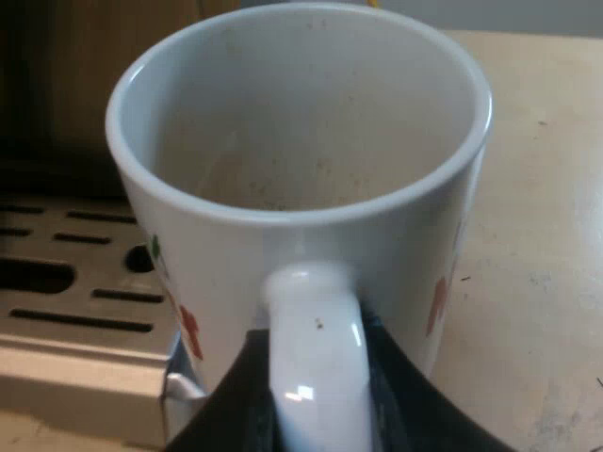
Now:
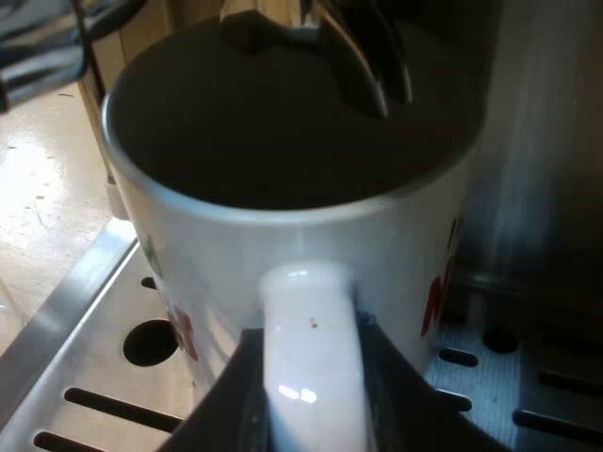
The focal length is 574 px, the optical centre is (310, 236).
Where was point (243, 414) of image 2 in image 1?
on the gripper
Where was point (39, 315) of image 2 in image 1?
out of view
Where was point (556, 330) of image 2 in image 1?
[9, 184]
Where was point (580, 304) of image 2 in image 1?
[26, 168]
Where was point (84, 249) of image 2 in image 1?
out of view
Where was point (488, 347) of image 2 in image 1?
out of view
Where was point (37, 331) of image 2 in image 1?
out of view
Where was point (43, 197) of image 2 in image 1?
out of view
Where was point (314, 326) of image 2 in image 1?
moved
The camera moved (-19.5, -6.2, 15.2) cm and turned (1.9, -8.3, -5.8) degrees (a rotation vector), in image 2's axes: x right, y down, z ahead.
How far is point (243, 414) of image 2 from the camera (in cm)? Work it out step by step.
Match in image 1: it moves with the camera, so can't triangulate
Depth ≈ 7.6 cm
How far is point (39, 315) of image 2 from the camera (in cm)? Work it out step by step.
Match in image 1: out of view, so can't triangulate
Depth ≈ 20.7 cm
